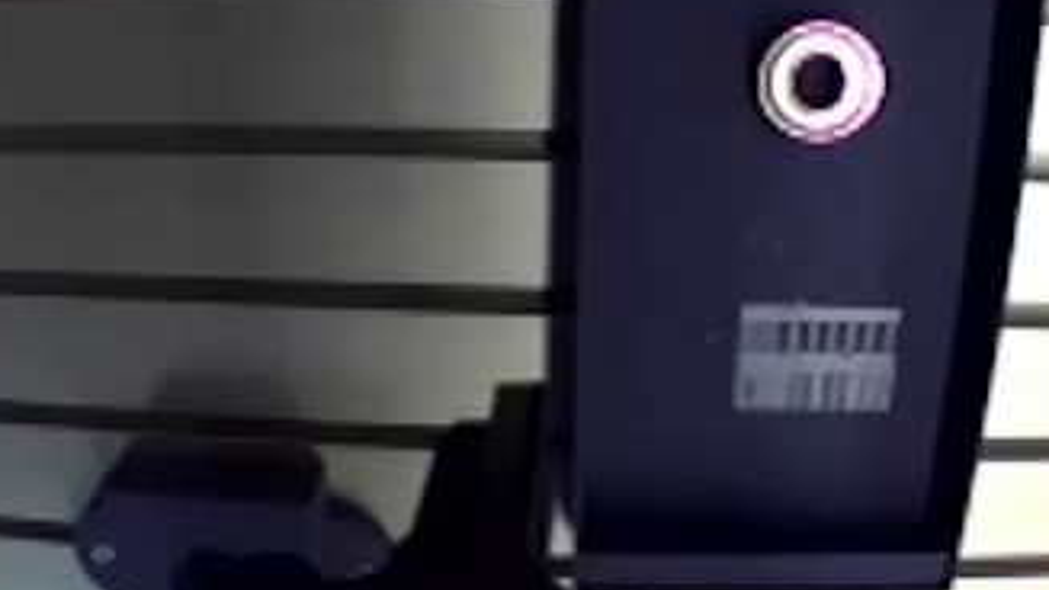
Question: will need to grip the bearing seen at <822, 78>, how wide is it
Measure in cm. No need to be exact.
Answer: 4 cm

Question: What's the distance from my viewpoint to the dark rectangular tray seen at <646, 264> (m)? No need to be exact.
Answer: 0.37 m

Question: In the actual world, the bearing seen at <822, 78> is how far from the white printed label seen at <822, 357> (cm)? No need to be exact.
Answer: 9 cm

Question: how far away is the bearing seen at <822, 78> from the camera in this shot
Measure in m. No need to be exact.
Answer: 0.34 m

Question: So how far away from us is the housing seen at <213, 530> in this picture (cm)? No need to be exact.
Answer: 38 cm

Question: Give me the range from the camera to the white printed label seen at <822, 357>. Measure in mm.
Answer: 382 mm

